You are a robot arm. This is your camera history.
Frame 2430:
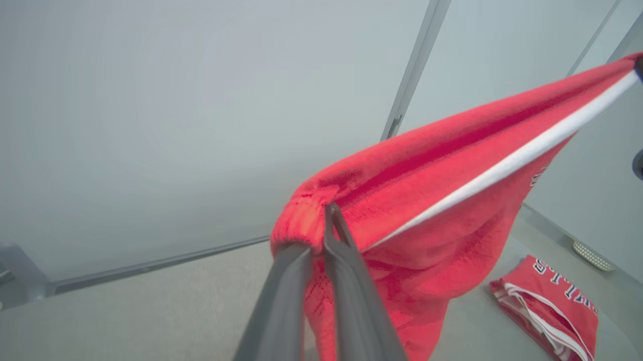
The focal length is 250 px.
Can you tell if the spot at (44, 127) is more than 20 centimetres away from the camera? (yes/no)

yes

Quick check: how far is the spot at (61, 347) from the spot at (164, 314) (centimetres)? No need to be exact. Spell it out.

twelve centimetres

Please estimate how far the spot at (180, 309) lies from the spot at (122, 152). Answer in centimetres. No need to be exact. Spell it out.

twenty-five centimetres

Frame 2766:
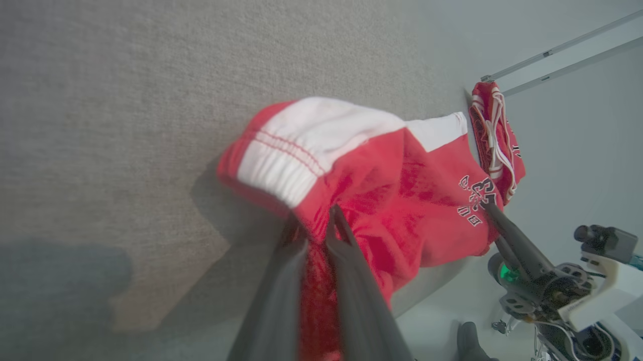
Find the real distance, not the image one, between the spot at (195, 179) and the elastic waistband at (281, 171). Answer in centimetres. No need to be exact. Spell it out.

five centimetres

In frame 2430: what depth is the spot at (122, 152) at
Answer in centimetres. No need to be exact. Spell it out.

thirty-six centimetres

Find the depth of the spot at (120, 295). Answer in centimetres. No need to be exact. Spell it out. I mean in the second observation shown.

nine centimetres

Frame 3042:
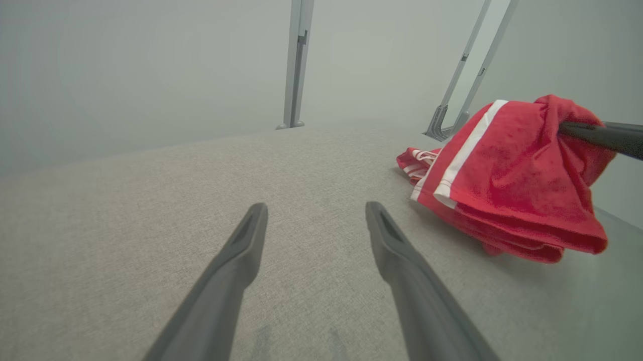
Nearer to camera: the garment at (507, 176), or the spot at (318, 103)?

the garment at (507, 176)

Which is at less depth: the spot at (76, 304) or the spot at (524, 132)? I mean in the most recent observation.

the spot at (76, 304)

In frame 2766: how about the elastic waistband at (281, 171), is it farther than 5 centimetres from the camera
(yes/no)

yes

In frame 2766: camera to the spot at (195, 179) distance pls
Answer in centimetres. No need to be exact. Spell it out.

eleven centimetres

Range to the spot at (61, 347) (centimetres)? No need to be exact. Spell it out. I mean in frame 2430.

twenty-nine centimetres

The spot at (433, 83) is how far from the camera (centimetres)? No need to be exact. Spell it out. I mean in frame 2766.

thirty-one centimetres

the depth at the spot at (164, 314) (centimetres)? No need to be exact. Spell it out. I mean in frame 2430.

thirty-five centimetres

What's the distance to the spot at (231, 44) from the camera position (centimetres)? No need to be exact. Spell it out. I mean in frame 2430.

thirty-four centimetres

